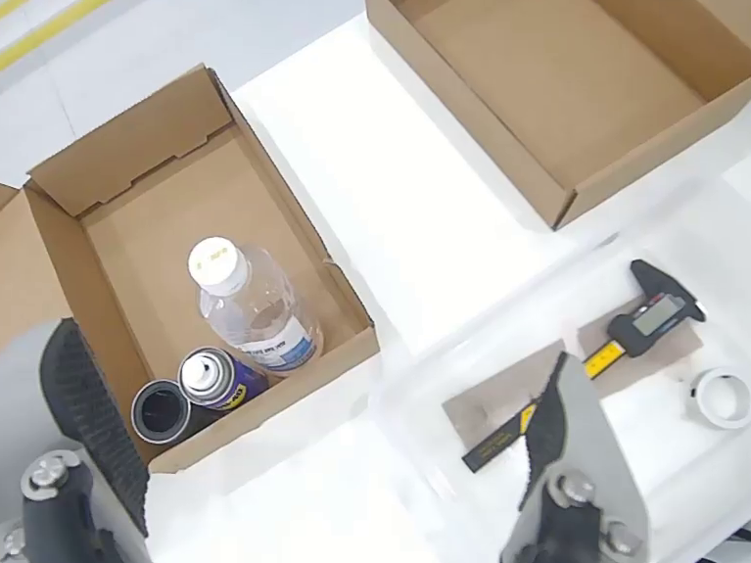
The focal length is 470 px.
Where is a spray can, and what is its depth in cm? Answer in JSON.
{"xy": [216, 379], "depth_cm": 33.2}
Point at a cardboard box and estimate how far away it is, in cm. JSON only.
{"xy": [594, 13], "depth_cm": 47.0}
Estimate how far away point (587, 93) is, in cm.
45.0
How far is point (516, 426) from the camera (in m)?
0.383
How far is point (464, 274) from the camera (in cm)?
42.9
